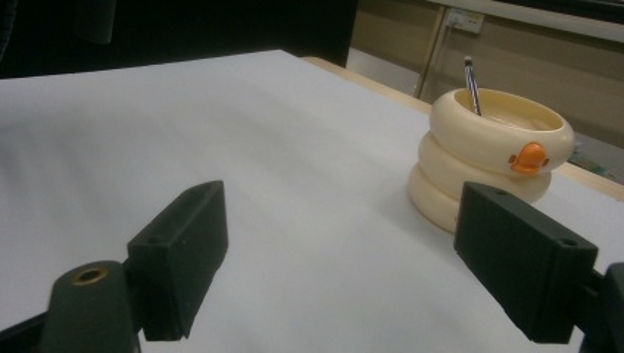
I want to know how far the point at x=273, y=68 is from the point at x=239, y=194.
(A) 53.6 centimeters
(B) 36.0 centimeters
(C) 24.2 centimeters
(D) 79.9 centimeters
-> (B) 36.0 centimeters
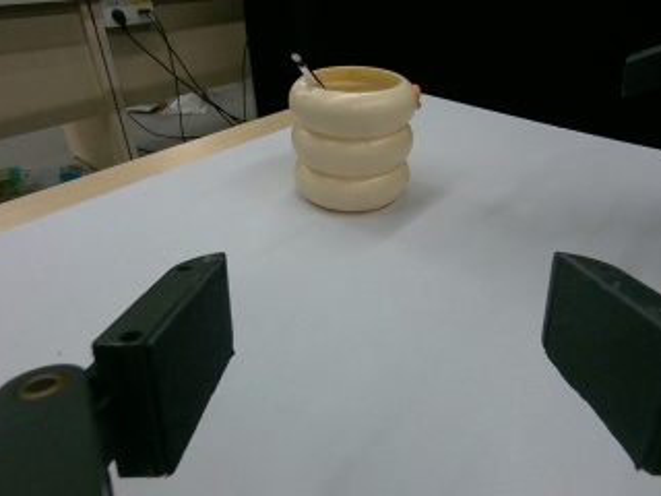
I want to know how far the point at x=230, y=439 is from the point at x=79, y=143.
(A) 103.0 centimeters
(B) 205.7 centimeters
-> (B) 205.7 centimeters
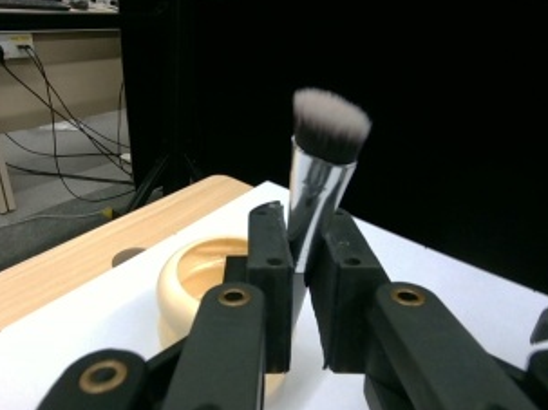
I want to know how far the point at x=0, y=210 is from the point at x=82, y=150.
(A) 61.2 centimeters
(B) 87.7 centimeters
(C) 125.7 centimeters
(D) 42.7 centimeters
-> (A) 61.2 centimeters
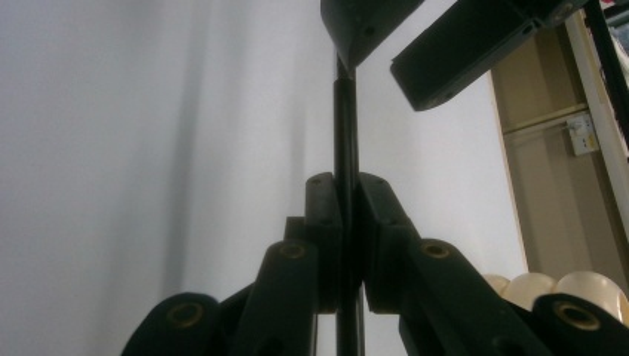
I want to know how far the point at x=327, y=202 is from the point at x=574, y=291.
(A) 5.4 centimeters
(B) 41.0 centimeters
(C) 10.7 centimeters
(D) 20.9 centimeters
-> (D) 20.9 centimeters
